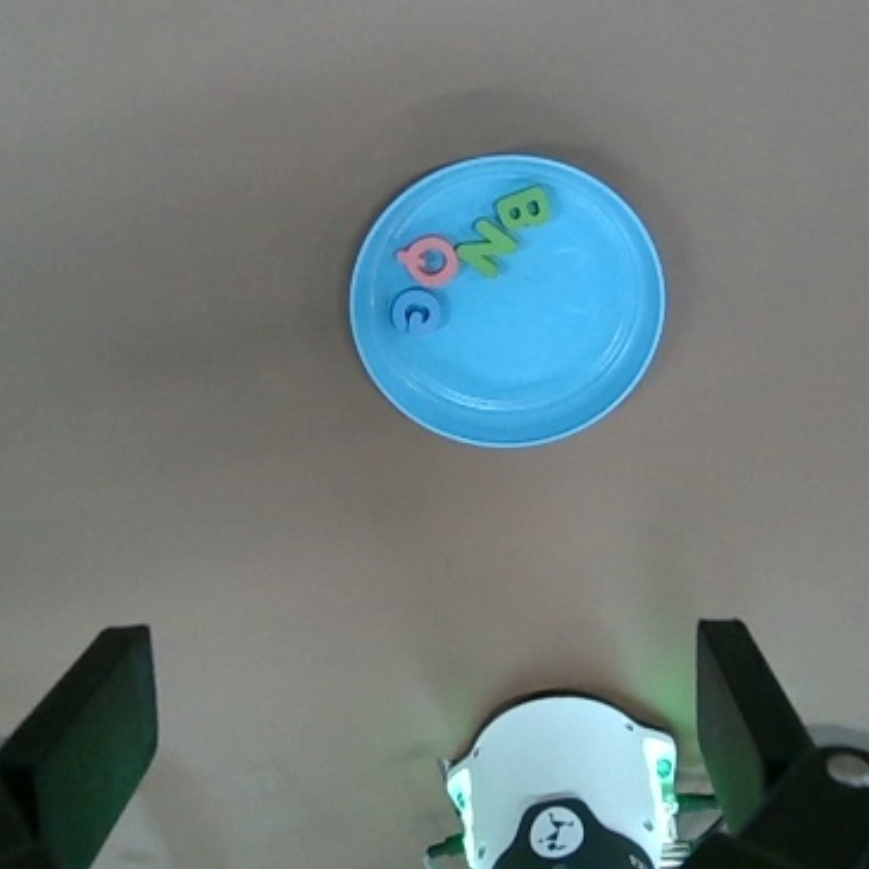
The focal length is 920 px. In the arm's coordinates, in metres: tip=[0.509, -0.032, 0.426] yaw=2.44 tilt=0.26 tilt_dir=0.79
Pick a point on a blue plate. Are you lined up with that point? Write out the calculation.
Blue plate: pixel (515, 317)
Going straight down, the gripper lands at: (473, 144)
Offset right in the image ≈ 0.025 m
Offset up in the image ≈ -0.114 m
Image right, in the arm's axes = (cos(yaw), sin(yaw)) = (cos(2.44), sin(2.44)) = (-0.764, 0.645)
Image up, in the arm's axes = (-sin(yaw), cos(yaw)) = (-0.645, -0.764)
Move = offset right * image right + offset up * image up = 0.025 * (-0.764, 0.645) + (-0.114) * (-0.645, -0.764) = (0.054, 0.103) m
New position = tip + move = (0.509, -0.032) + (0.054, 0.103) = (0.563, 0.071) m
Distance to move = sqrt(0.054^2 + 0.103^2) = 0.116 m
Lined up (within 0.02 m)? 0.116 >= 0.02, so no
